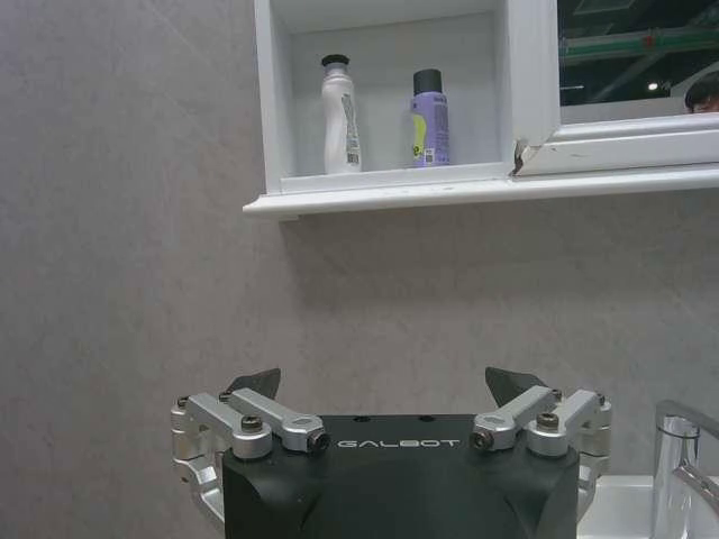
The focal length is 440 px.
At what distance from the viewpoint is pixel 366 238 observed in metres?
0.460

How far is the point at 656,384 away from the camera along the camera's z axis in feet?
1.434

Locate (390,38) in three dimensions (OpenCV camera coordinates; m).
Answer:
(0.030, -0.230, 0.435)

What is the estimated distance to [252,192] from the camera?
0.471 metres

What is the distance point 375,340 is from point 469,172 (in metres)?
0.195

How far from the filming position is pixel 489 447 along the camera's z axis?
4.43 inches

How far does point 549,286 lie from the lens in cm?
44.1

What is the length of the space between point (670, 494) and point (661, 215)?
0.820ft

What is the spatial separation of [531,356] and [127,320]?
0.440 meters

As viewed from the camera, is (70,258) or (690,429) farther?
(70,258)

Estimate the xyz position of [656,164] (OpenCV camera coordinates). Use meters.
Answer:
(0.233, -0.086, 0.347)

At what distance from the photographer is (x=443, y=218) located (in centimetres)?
44.9

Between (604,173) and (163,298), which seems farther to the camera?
(163,298)

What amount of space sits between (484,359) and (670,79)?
0.407 m

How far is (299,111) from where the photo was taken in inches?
17.69

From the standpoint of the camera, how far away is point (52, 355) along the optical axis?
20.26 inches

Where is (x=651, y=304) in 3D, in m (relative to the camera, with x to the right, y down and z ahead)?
(0.284, 0.030, 0.431)

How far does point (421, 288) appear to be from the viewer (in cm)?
45.7

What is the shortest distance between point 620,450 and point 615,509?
2.52 inches

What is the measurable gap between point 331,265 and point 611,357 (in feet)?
0.970
